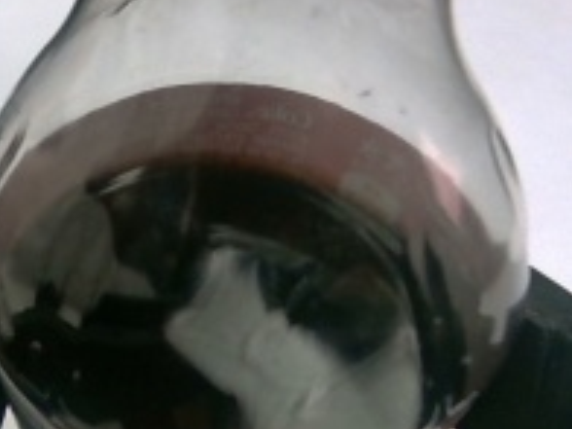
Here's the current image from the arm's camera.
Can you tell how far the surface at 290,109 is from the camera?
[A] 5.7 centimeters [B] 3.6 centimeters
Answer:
A
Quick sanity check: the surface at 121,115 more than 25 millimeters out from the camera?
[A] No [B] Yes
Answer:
B
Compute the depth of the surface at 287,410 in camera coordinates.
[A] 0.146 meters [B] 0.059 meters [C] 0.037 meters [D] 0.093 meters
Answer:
B
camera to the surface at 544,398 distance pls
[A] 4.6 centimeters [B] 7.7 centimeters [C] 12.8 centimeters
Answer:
B
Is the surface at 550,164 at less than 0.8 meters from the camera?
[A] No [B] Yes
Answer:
B
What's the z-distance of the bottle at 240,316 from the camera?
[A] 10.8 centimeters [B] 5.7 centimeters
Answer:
B
